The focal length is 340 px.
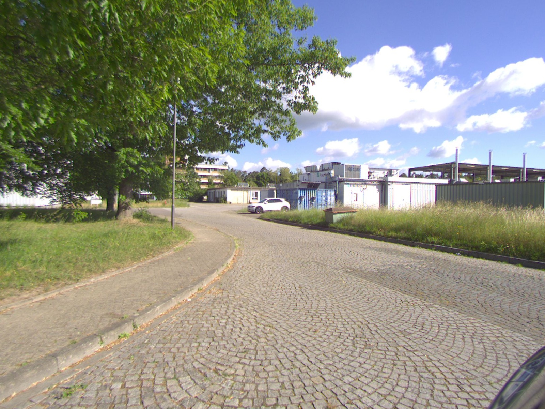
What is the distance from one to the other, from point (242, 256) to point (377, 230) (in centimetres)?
827

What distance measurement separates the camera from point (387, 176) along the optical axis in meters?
41.3

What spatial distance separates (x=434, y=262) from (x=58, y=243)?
9.01m

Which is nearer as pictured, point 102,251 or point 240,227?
point 102,251

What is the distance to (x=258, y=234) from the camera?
47.1ft

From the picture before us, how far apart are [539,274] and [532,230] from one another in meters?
3.52

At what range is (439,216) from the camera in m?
13.2

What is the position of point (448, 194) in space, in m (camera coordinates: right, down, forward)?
(10.75, -0.59, 21.19)

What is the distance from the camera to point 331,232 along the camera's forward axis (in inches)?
634

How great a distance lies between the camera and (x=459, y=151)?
5028 centimetres

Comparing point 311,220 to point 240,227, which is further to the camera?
point 311,220

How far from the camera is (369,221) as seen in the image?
16.6 meters

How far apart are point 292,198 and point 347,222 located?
20752mm

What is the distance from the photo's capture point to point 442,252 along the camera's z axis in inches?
408

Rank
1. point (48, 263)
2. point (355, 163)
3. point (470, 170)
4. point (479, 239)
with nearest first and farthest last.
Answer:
point (48, 263)
point (479, 239)
point (355, 163)
point (470, 170)

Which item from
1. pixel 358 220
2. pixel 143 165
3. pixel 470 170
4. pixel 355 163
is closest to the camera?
pixel 143 165

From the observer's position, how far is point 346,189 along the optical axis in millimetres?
39506

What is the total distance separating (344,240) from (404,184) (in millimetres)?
32797

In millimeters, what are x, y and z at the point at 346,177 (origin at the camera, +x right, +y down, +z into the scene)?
(8517, -3006, 39245)

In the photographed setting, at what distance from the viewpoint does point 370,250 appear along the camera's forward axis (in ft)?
32.7

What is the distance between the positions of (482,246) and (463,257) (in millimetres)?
1814

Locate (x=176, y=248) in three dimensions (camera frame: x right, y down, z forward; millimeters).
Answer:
(-2614, 1150, 9116)

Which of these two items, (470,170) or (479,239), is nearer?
(479,239)
